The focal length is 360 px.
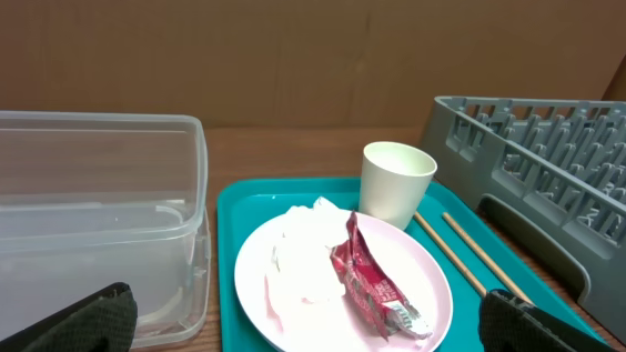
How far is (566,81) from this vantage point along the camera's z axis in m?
0.800

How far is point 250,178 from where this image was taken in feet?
1.570

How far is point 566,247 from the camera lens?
1.216 feet

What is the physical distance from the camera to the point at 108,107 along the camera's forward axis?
21.43 inches

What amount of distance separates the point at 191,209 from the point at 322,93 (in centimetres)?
34.0

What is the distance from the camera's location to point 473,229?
0.429 meters

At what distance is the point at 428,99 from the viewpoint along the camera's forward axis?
0.711 meters

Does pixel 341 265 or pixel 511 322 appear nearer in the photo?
pixel 511 322

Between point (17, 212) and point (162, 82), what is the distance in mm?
274

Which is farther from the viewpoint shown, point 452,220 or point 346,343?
point 452,220

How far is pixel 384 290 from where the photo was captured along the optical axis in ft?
0.991

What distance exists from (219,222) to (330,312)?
14.4cm

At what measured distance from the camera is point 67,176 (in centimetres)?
36.2

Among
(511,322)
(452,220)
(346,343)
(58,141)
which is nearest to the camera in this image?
(511,322)

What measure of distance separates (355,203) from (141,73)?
370mm

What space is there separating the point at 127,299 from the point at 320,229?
274mm

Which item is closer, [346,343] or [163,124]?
[346,343]

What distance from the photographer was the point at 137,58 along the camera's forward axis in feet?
1.706

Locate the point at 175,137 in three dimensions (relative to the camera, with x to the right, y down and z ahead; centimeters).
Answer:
(-13.7, -3.9, 35.9)

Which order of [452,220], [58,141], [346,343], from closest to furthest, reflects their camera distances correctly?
1. [346,343]
2. [58,141]
3. [452,220]

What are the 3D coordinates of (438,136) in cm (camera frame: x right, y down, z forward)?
(19.1, -6.1, 54.8)

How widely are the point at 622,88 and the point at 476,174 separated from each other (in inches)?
25.31

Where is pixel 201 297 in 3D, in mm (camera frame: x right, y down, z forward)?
(-92, 100, 295)
